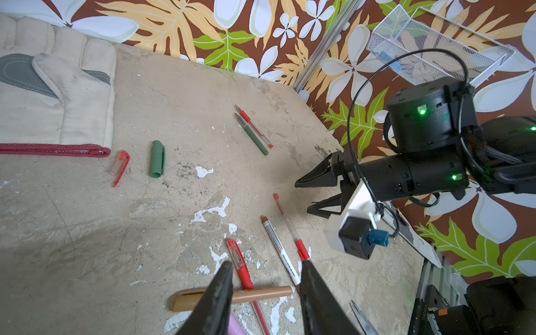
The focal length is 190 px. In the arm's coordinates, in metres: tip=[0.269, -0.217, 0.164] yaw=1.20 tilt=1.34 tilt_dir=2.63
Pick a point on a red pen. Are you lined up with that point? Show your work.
Red pen: pixel (254, 127)
Going straight down, the gripper lands at: (189, 327)
Offset right in the picture ~ 0.043 m
Offset up in the picture ~ 0.355 m
Picture right, in the arm's axes = (cos(yaw), sin(yaw)) = (cos(1.20), sin(1.20)) = (0.362, 0.932)
Picture up, in the arm's axes = (-sin(yaw), cos(yaw)) = (-0.932, 0.362)
Move = offset right * picture right + offset up * picture up = 0.043 * (0.362, 0.932) + 0.355 * (-0.932, 0.362) = (-0.315, 0.169) m
Target = tip + move = (0.269, -0.217) + (-0.315, 0.169) = (-0.046, -0.048) m
Distance to move = sqrt((-0.315)**2 + 0.169**2) = 0.357 m
Lined up (within 0.02 m)? 0.357 >= 0.02, so no
